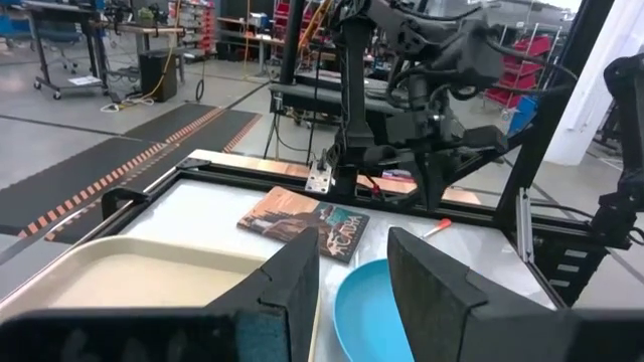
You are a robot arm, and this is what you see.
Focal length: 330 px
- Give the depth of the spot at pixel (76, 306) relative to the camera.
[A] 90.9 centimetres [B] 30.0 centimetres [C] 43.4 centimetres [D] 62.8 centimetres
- C
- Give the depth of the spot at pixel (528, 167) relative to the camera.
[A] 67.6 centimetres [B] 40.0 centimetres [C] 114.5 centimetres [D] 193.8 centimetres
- A
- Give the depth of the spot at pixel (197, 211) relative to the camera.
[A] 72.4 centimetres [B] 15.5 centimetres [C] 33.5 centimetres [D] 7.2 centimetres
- A
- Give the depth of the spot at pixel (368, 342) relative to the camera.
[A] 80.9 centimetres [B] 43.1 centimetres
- B
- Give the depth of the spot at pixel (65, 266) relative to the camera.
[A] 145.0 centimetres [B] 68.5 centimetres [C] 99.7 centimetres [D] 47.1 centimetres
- D
